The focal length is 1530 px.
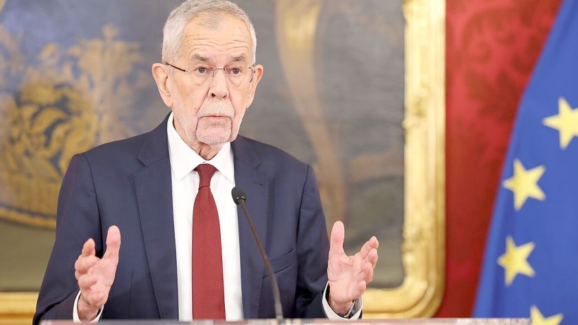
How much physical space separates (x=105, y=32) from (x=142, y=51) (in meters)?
0.15

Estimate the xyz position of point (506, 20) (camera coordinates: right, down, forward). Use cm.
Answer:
(85, -56, 597)

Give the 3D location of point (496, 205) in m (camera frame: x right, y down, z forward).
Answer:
(0.72, 0.15, 5.29)

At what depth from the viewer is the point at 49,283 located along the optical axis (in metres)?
3.78

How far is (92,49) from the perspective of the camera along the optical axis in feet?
18.4

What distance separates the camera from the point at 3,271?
557 centimetres

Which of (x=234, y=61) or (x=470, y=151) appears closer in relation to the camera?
(x=234, y=61)

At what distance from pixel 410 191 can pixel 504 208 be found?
64 centimetres

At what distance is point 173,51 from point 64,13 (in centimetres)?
156

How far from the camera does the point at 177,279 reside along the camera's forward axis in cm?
387

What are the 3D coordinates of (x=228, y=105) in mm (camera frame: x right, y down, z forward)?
(-160, -152, 4060)

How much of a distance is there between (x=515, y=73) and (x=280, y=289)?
7.28 ft

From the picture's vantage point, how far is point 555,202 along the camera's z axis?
5016 mm

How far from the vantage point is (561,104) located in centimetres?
509

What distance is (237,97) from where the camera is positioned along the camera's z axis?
4.09m

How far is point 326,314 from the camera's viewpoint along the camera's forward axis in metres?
3.67

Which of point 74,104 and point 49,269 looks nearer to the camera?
point 49,269

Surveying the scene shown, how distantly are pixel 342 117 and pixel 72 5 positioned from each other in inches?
43.4

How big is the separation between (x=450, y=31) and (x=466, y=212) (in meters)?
0.70

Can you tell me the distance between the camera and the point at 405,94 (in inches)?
231
